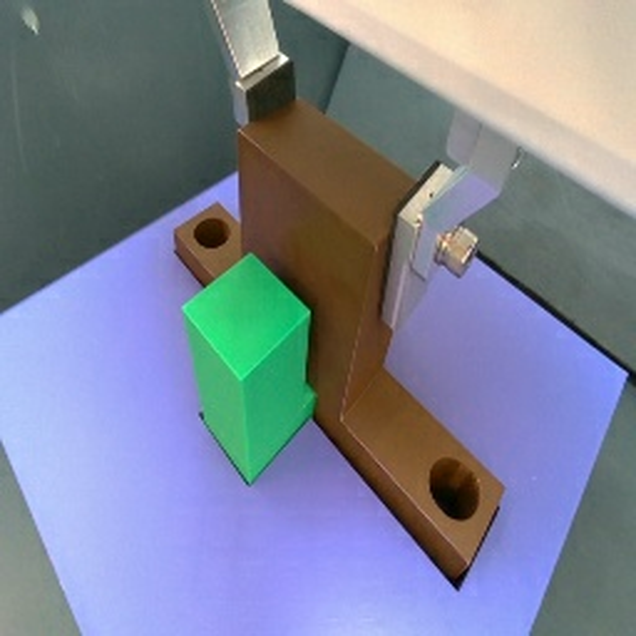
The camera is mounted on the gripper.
Estimate the distance from the camera to pixel [433, 190]. Reply in plain English. The depth is 0.114 meters.
Please tell me the depth of pixel [247, 217] as seen from the camera. Reply in plain English. Roughly 0.152 meters from the viewpoint.
What's the depth to pixel [254, 580]? Reply in plain English. Around 0.135 meters.
How far from the camera would you say pixel [406, 262] is? Reply in plain English. About 0.116 meters from the camera.
Can you tell how far pixel [361, 269] is from the camera? Reply in plain English. 0.116 meters, roughly.
In this picture, how far from the camera is pixel [110, 244]? Reply in plain English. Pixel [110, 244] sits about 0.285 meters away.
How far does pixel [373, 291] lie from the point of view of this shot? Reply in plain English. Estimated at 0.122 meters.
